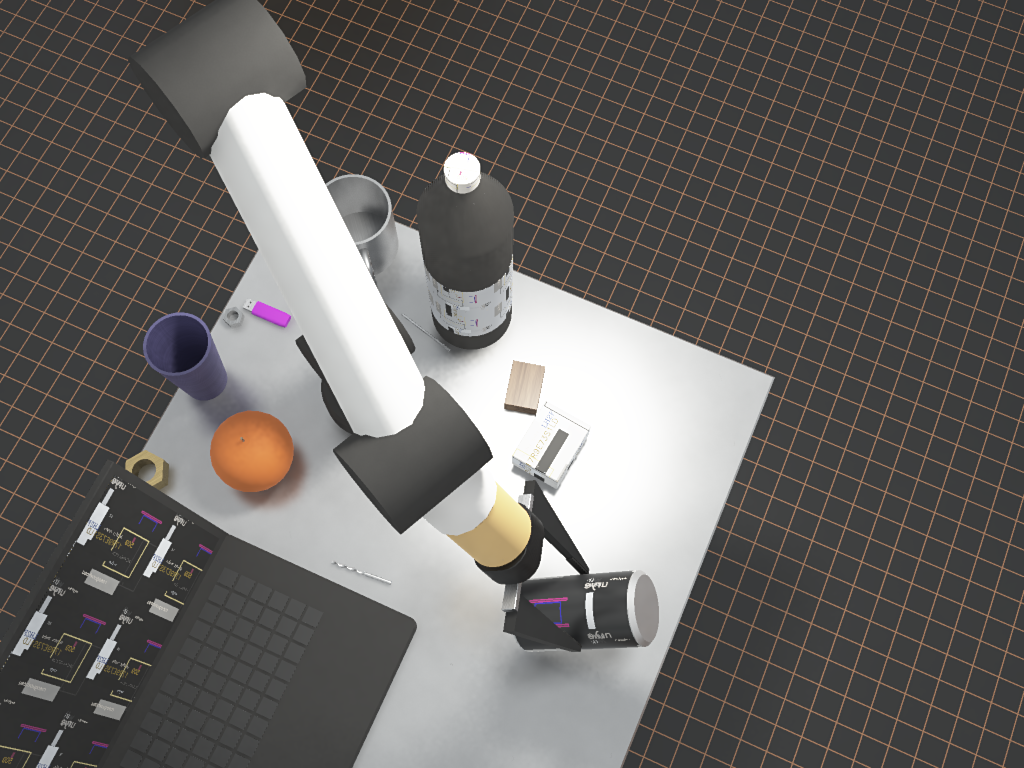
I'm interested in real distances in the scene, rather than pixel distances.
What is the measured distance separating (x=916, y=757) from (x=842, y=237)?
34.76 inches

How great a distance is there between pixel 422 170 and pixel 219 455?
103.5 cm

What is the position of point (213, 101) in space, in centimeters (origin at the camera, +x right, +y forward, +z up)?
(-18.7, 68.6, 17.7)

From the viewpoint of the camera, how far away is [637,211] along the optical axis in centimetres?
197.7

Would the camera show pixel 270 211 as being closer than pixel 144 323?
Yes

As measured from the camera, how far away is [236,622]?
1084 mm

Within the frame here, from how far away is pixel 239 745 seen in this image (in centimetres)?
104.6

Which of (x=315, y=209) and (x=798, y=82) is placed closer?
(x=315, y=209)

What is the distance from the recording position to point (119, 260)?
1.937m

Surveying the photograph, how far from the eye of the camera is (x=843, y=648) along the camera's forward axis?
1729 mm

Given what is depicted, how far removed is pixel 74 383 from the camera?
186.2 cm

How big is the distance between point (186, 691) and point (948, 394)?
53.60 inches

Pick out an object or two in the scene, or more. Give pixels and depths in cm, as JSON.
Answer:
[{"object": "bottle", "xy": [467, 253], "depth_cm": 97.0}, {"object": "block", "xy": [524, 387], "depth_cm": 116.0}]

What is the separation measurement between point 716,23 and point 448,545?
1387 mm

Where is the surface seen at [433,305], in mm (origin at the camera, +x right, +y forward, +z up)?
(-81, 1130, 81)

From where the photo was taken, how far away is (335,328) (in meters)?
0.726

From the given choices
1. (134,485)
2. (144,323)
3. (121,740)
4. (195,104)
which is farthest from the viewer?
(144,323)

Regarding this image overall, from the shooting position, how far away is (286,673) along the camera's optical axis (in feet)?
3.503
